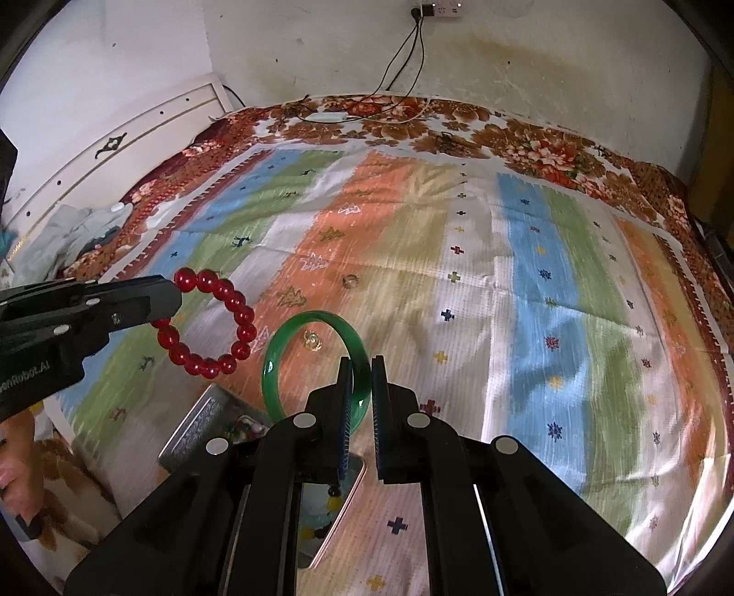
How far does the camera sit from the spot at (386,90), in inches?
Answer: 32.1
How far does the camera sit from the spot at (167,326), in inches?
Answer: 4.7
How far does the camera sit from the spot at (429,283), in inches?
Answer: 13.6
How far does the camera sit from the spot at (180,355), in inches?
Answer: 5.0
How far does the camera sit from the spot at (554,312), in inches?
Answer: 12.3
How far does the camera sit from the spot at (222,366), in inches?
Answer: 5.9
